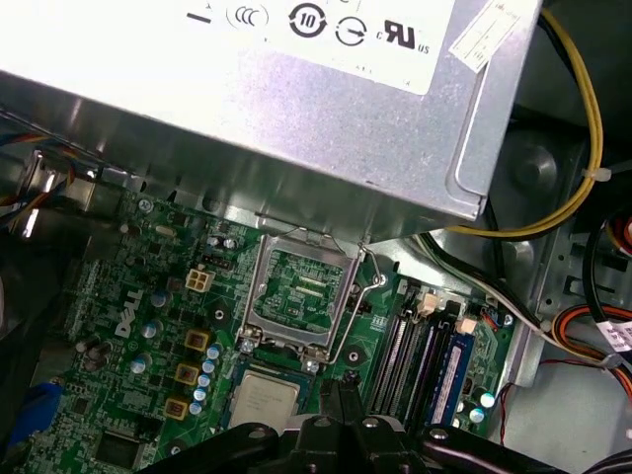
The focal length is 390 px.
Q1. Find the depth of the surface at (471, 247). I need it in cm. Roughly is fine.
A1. 22 cm.

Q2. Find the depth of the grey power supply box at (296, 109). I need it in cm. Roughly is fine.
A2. 7 cm.

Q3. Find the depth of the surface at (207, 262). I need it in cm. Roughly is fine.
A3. 20 cm.

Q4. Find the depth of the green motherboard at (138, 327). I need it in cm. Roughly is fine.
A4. 21 cm.

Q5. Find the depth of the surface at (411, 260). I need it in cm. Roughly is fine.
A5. 22 cm.

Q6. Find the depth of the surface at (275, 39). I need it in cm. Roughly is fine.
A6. 7 cm.

